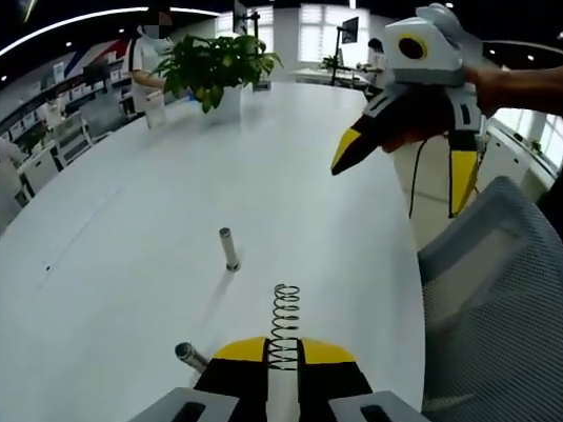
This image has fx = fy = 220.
Quick one: depth of the short upright metal pin at (229, 248)?
[A] 8.9 in [B] 4.7 in
Answer: A
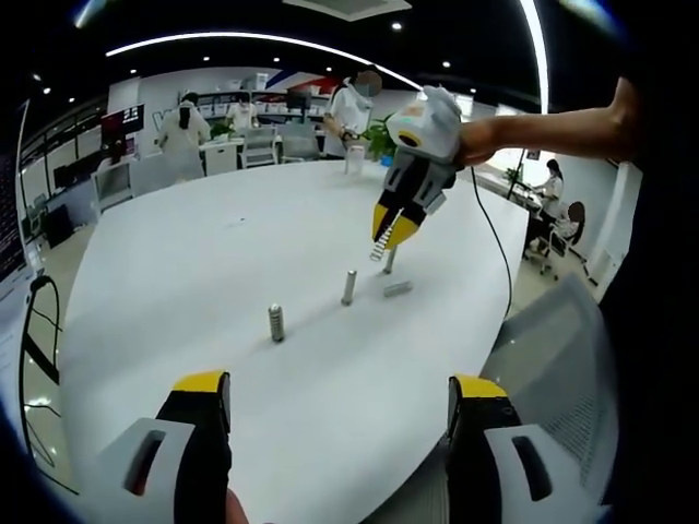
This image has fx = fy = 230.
Quick one: depth of the loose spring at (398, 289)?
[A] 14.7 in [B] 7.2 in [C] 30.0 in
Answer: A
